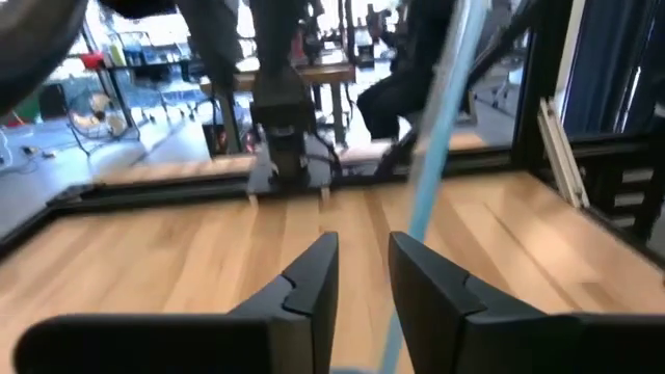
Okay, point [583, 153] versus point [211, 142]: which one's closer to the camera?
Point [583, 153]
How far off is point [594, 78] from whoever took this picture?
Approx. 239.4cm
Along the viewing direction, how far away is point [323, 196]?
Approx. 50.5cm
